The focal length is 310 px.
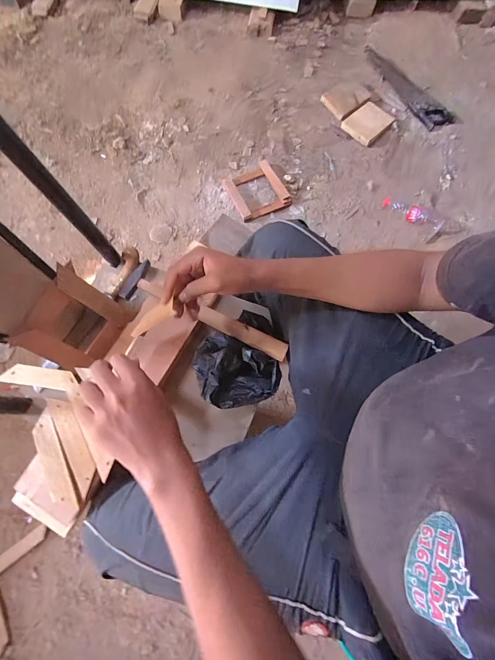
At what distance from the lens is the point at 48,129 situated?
129.0 centimetres

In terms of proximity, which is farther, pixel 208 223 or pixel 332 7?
pixel 332 7

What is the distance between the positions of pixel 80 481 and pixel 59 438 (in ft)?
0.254

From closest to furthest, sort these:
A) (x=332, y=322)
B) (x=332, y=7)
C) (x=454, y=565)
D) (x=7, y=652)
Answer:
(x=454, y=565)
(x=332, y=322)
(x=7, y=652)
(x=332, y=7)

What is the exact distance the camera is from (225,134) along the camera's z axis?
1.319m

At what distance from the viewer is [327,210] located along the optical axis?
3.963 feet

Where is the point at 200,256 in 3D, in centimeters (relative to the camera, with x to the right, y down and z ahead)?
(-6.3, -9.9, 39.7)

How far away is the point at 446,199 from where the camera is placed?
4.053 ft

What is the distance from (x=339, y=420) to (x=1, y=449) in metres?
1.037

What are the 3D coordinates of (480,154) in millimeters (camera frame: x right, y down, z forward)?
(971, -741, 1271)

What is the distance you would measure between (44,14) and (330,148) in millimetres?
1823

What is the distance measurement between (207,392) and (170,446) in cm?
19.2

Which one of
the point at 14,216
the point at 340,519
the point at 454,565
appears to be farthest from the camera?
the point at 14,216

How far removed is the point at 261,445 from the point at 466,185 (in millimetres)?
1390

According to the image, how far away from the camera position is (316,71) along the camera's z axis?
141.3cm

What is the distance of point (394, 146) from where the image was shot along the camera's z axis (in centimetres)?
128.8

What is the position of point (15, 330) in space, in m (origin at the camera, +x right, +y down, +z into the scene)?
(-0.384, -0.002, 0.492)

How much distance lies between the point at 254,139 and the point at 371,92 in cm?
56.9

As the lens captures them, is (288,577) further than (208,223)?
No

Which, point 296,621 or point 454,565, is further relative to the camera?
point 296,621

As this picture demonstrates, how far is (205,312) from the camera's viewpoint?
0.558 m

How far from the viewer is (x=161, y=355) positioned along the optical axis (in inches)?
22.57

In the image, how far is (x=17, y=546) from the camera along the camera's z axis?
864 mm
